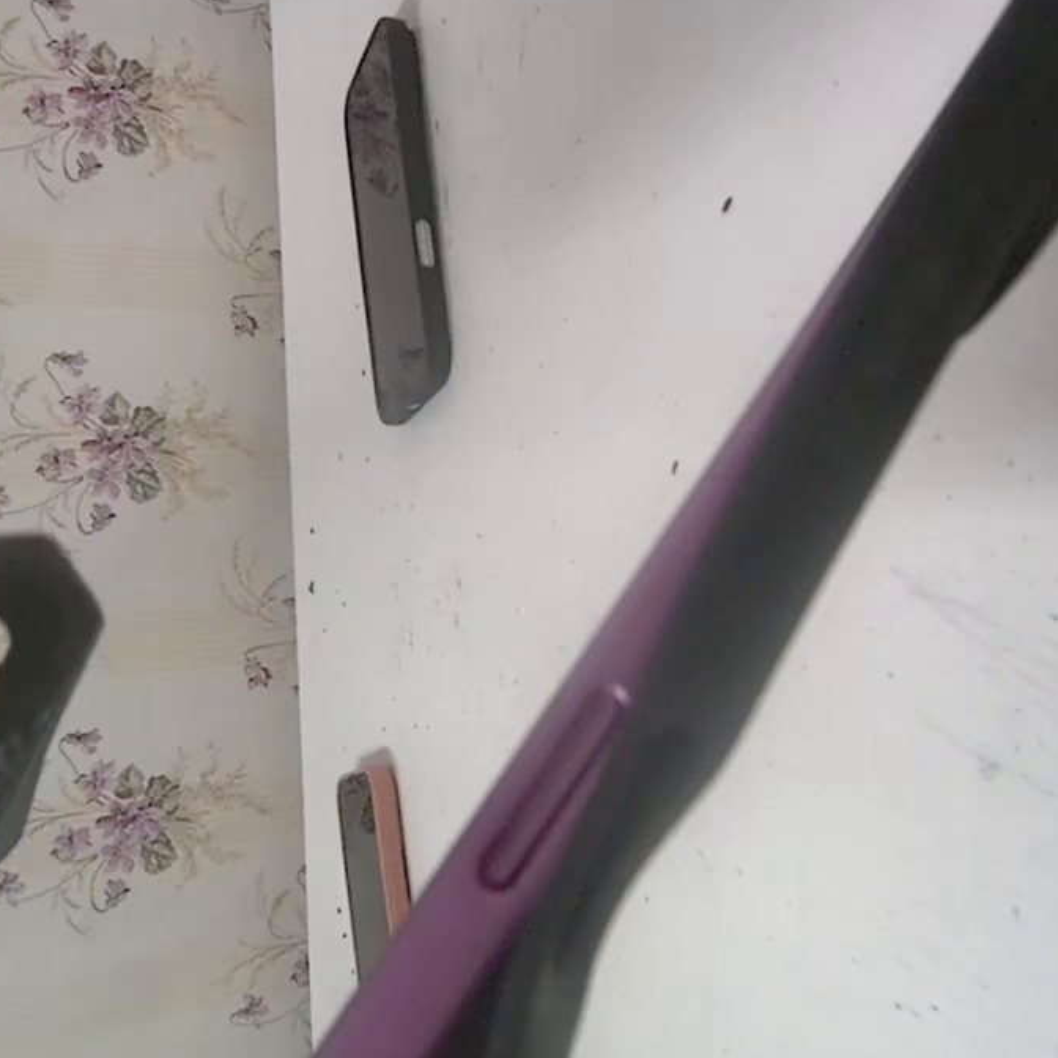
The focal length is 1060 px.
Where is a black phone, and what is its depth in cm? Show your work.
Location: (392, 181)
Opposite edges: (375, 25), (418, 410)
Apparent size = √((418 - 375)² + (410 - 25)²) = 387 px
True size ≈ 15.7 cm
Depth = focal length × true size / apparent size = 1060 × 15.7 / 387 = 43.0 cm
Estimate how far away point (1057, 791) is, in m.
0.172
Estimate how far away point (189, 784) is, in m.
0.721
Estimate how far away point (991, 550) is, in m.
0.183
